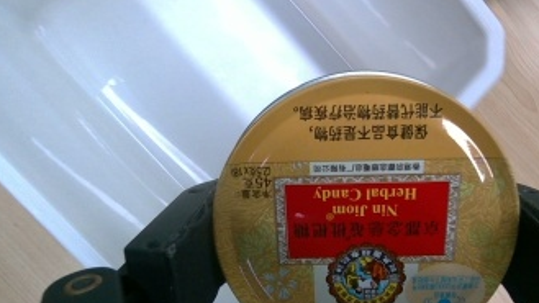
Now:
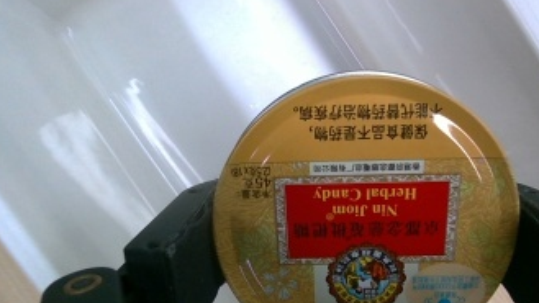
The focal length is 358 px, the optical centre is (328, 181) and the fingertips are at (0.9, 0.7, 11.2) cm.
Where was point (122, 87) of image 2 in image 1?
[103, 84]
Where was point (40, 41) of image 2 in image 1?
[17, 41]
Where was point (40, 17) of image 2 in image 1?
[11, 17]
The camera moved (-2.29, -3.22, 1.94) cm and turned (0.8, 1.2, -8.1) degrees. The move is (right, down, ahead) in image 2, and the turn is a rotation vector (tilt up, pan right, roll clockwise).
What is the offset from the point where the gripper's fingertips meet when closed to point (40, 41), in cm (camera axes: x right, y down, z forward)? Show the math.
Match in image 1: (17, 41)
Lens distortion: small
Corrected for the turn = (17, 41) rotated by (-0.8, -1.2, 8.1) degrees = (29, 1)
Parallax in y = 1 − 41 = -40 px
Pixels from centre = 1 − 181 = -180 px
Depth = (focal length × move down − pixels from centre × move ahead) ÷ parallax = (358 × (-3.22) − (-180) × 1.94) ÷ (-40) = (-1152.76 − (-349.2)) ÷ (-40) = -803.56 ÷ (-40) = 20.1 cm
Right of the camera ≈ -16.4 cm
Down from the camera ≈ -7.9 cm
Offset = (right, down, depth) − fingertips = (-16.4, -7.9, 20.1) − (0.9, 0.7, 11.2) = (-17.3, -8.6, 8.9) cm
Between the fingers? no
